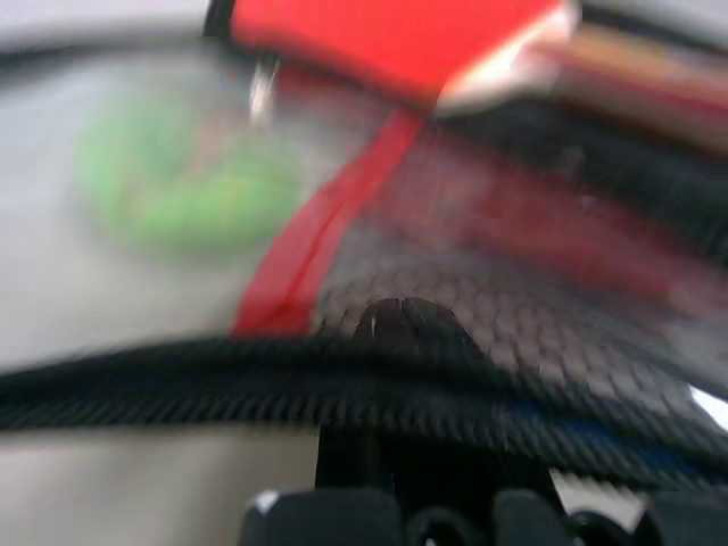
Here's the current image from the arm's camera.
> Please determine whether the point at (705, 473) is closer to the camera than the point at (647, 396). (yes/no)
yes
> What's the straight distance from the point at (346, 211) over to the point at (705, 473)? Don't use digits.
twelve centimetres
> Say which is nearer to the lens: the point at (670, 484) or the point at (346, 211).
the point at (670, 484)
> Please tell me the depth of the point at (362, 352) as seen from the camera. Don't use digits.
eight centimetres
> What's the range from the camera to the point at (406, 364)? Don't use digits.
eight centimetres
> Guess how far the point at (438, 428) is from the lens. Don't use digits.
seven centimetres
